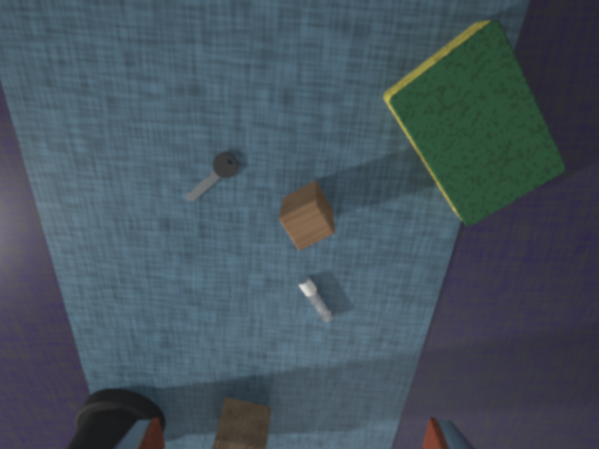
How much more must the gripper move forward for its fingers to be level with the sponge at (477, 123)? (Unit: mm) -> 172 mm
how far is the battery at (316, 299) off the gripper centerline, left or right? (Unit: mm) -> 18 mm to the right
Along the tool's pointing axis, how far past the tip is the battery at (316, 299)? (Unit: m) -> 0.195 m
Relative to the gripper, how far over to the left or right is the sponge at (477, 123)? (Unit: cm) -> 10.9 cm to the right
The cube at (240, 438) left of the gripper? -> Yes
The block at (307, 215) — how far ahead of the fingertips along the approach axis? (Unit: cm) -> 16.3 cm
